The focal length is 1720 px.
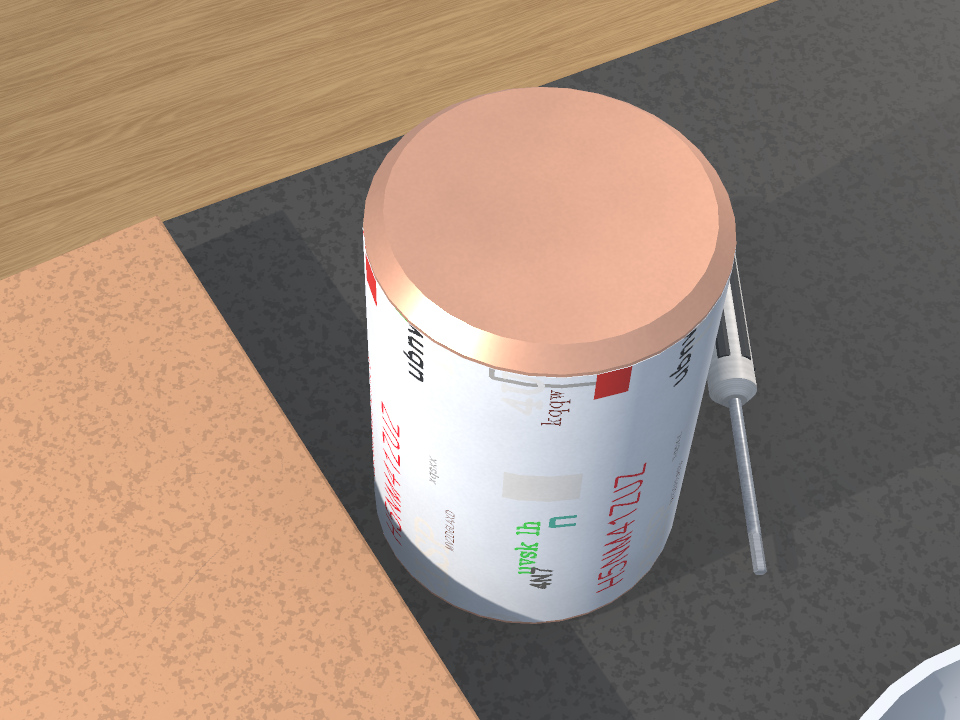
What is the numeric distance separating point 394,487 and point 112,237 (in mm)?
106

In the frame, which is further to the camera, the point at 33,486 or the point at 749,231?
the point at 749,231

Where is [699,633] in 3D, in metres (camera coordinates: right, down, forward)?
(0.052, 0.065, 0.407)

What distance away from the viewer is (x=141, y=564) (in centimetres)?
38.0

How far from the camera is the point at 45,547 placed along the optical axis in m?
0.382

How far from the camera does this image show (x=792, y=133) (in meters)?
0.501

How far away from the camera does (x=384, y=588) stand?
37.8cm

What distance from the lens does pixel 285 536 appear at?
385mm

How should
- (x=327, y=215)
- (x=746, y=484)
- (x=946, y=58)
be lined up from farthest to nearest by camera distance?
1. (x=946, y=58)
2. (x=327, y=215)
3. (x=746, y=484)

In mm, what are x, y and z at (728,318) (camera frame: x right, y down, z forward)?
(64, -11, 446)

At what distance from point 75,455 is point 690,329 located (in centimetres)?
15.2

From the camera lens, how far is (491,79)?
69.46 inches

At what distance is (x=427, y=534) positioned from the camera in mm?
386

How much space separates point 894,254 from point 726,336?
66 mm

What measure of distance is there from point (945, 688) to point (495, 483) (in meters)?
0.111

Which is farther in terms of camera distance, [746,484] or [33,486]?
[746,484]

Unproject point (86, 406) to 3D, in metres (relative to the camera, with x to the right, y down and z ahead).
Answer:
(-0.092, 0.011, 0.403)

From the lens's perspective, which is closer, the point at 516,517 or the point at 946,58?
the point at 516,517

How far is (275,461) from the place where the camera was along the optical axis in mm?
396

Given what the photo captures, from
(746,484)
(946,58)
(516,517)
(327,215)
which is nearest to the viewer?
(516,517)

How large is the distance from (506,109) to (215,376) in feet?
0.343

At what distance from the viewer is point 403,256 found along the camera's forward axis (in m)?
0.330

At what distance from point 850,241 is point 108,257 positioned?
202mm
